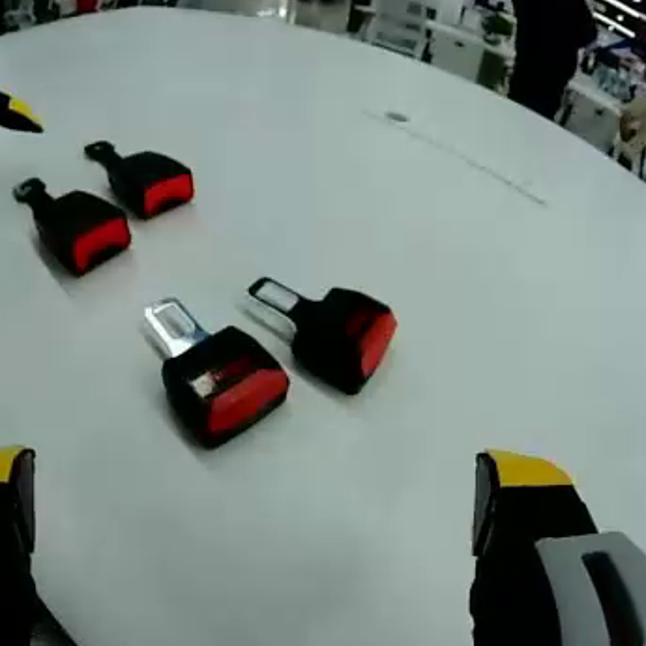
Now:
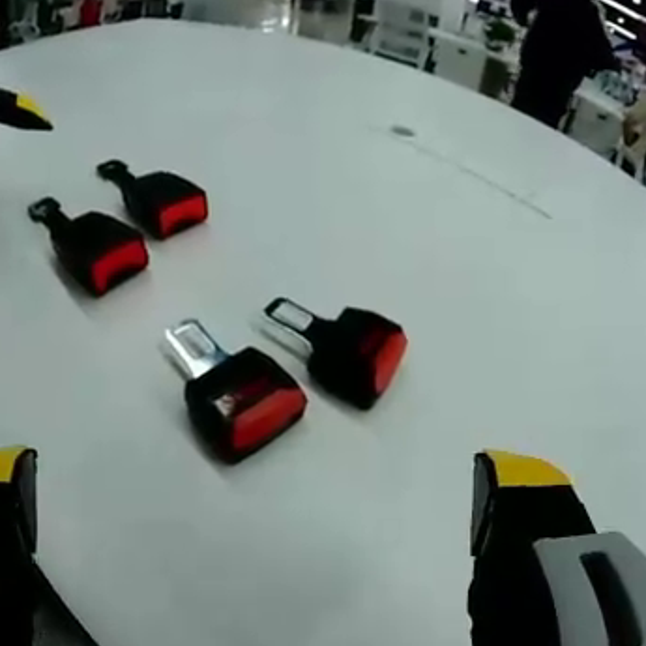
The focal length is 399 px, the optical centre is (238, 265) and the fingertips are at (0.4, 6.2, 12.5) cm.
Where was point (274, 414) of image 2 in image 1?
[255, 396]
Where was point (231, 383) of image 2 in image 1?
[210, 363]
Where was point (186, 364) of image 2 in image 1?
[165, 343]
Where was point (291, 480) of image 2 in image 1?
[275, 466]
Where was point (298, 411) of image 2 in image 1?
[281, 393]
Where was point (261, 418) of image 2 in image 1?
[241, 400]
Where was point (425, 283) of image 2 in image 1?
[416, 266]
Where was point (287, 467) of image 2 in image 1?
[271, 452]
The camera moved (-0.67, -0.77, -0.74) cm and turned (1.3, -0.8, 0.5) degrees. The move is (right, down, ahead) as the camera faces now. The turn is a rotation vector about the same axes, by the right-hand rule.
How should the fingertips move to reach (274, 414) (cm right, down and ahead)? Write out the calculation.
Same point in image 1: (255, 396)
Lens distortion: too large to triangulate
Estimated depth ≈ 18.7 cm
Right of the camera ≈ 1.7 cm
Down from the camera ≈ 7.4 cm
From the fingertips = (right, down, depth) − fingertips = (1.7, 7.4, 18.7) − (0.4, 6.2, 12.5) = (1.3, 1.2, 6.2) cm
Between the fingers? no
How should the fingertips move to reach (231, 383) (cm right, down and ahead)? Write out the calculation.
Same point in image 1: (210, 363)
Lens distortion: small
Corrected for the turn = (210, 363) rotated by (-1.3, 0.8, -0.5) degrees = (216, 373)
Shift in x = 216 − 231 = -15 px
Pixels from centre = 216 − 238 = -22 px
Depth = (focal length × move right − pixels from centre × move ahead) ÷ shift = (399 × (-0.67) − (-22) × (-0.74)) ÷ (-15) = (-267.33 − 16.28) ÷ (-15) = -283.61 ÷ (-15) = 18.9 cm
Right of the camera ≈ -0.4 cm
Down from the camera ≈ 5.8 cm
From the fingertips = (right, down, depth) − fingertips = (-0.4, 5.8, 18.9) − (0.4, 6.2, 12.5) = (-0.8, -0.4, 6.4) cm
Between the fingers? no
